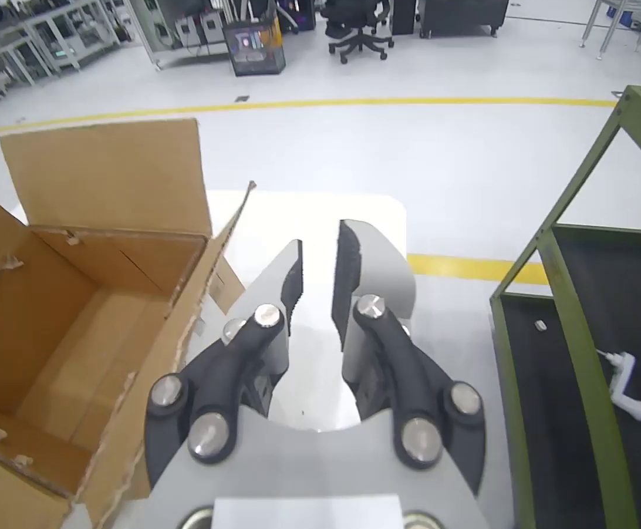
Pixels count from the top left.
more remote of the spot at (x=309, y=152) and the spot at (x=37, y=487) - the spot at (x=309, y=152)
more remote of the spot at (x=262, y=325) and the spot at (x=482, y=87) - the spot at (x=482, y=87)
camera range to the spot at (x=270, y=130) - 6 ft
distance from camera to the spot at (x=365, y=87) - 7 ft
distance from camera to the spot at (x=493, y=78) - 7 ft
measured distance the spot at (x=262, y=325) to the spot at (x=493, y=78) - 9 ft
